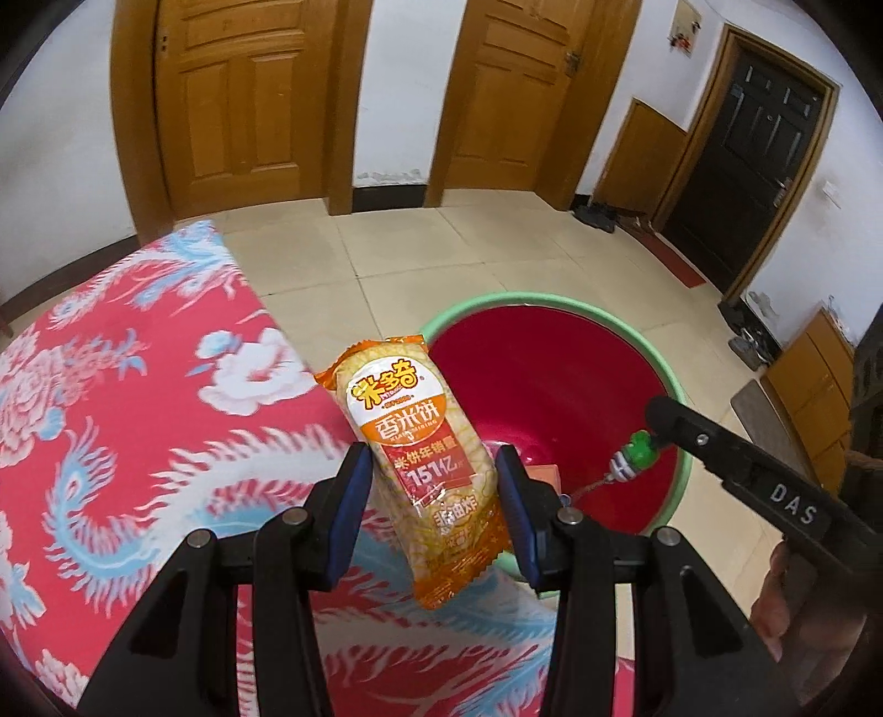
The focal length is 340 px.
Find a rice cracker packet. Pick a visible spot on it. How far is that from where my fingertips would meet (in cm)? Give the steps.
Where the fingertips would meet: at (436, 453), depth ≈ 13.1 cm
Rice cracker packet: at (420, 442), depth ≈ 11.2 cm
Ahead = object depth - fingertip depth = 11.2 - 13.1 = -1.9 cm
Right of the fingertips ≈ -0.5 cm
Down from the fingertips ≈ -0.9 cm
Total distance = √(ahead² + right² + down²) = √((-1.9)² + (-0.5)² + (-0.9)²) = 2.2 cm
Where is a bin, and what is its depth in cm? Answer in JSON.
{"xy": [552, 386], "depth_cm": 37.5}
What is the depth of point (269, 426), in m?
0.160
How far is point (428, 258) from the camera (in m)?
1.233
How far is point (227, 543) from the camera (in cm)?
6.6
